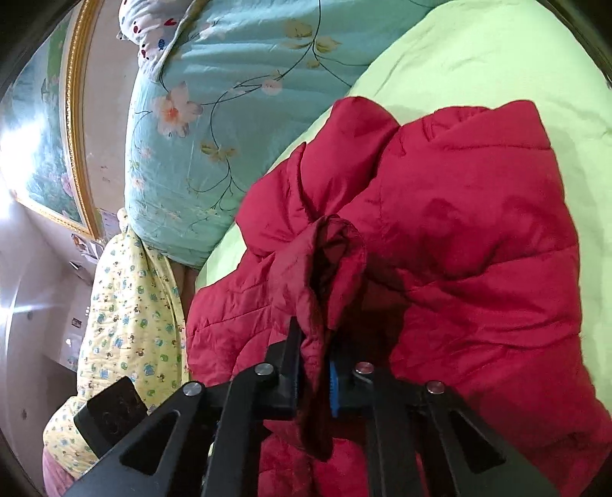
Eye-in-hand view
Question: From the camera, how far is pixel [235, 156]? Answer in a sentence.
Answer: Measured from the camera, pixel [235, 156] is 38.2 centimeters away.

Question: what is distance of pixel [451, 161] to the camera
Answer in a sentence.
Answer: The depth of pixel [451, 161] is 8.6 centimeters.

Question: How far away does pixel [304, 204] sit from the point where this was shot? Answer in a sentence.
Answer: From the viewpoint of this photo, pixel [304, 204] is 23.8 centimeters away.

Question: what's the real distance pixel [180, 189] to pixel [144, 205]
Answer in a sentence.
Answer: The distance of pixel [180, 189] from pixel [144, 205] is about 16.3 centimeters.

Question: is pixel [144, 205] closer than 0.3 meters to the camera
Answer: No

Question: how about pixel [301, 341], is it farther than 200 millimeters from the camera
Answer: No

